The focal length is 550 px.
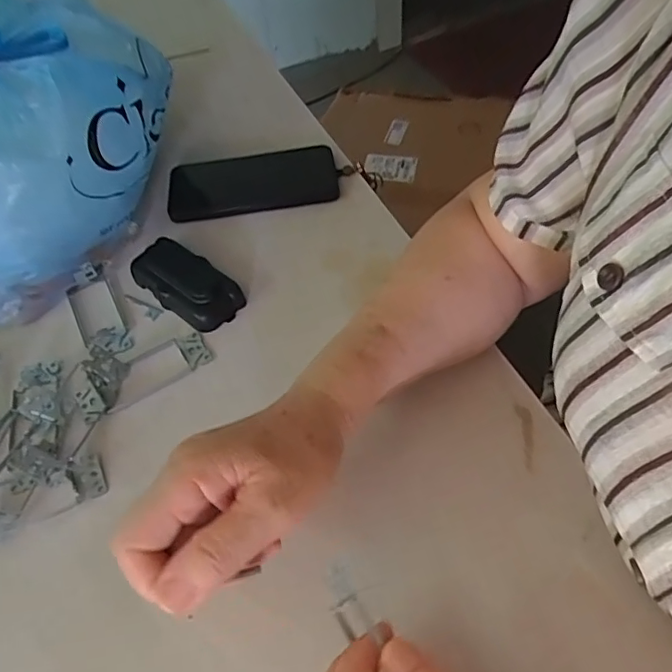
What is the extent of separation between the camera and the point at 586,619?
32.1cm

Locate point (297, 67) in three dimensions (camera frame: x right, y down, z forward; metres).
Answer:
(-0.140, -0.979, 2.021)

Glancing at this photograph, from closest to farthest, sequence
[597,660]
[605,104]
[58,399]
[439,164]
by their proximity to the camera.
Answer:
[605,104], [597,660], [58,399], [439,164]

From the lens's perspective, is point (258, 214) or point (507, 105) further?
point (507, 105)

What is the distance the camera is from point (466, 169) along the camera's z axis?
3.767ft

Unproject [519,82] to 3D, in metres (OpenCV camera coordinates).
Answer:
(0.802, -1.108, 2.423)

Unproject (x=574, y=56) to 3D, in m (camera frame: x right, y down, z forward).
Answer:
(0.122, -0.143, 0.283)

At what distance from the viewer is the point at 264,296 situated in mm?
481

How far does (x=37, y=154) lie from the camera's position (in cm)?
40.7

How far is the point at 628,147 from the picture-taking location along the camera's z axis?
0.264 m

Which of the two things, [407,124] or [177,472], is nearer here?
[177,472]

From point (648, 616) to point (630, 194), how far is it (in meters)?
0.237

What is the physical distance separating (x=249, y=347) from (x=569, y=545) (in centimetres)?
27.2

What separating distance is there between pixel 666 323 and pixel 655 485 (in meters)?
0.070

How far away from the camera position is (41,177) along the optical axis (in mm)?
417

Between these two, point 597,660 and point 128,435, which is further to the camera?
point 128,435

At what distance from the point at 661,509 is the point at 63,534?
0.347m

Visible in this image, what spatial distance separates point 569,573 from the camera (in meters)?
0.337

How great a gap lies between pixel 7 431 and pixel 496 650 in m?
0.359

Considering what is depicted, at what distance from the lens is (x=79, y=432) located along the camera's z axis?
1.371ft

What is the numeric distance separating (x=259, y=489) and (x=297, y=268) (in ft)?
0.881

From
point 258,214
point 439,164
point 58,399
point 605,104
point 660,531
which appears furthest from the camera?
point 439,164

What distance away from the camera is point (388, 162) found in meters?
1.135
